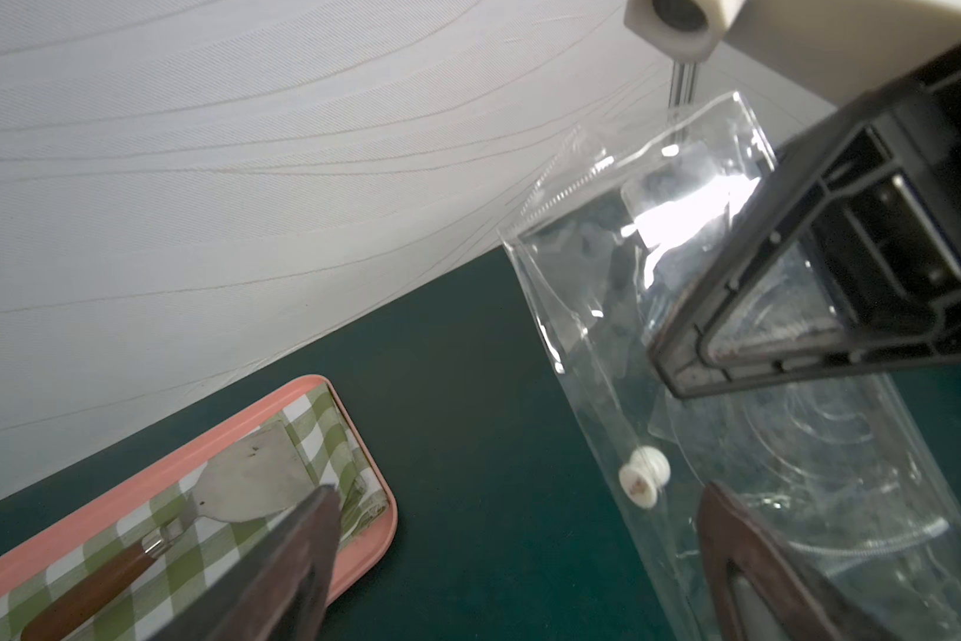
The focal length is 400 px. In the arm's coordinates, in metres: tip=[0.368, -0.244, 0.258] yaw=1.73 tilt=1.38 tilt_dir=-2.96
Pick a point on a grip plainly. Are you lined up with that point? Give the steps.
Grip plainly: at (53, 624)
Where the gripper would land if lowered vertically: below the picture
Offset right in the picture ≈ -0.354 m
Offset up in the picture ≈ 0.040 m
Picture right, in the arm's axes = (cos(yaw), sin(yaw)) = (cos(1.73), sin(1.73)) = (-0.159, 0.987)
Picture up, in the arm's axes = (-sin(yaw), cos(yaw)) = (-0.987, -0.159)
Move = offset right · picture right + offset up · picture up = -0.354 · (-0.159, 0.987) + 0.040 · (-0.987, -0.159) = (0.017, -0.356) m
Target = tip + move = (0.368, -0.244) + (0.017, -0.356) = (0.385, -0.600) m
Length of the move = √(0.017² + (-0.356)²) = 0.356 m
Lined up (within 0.02 m)? 0.356 ≥ 0.02, so no
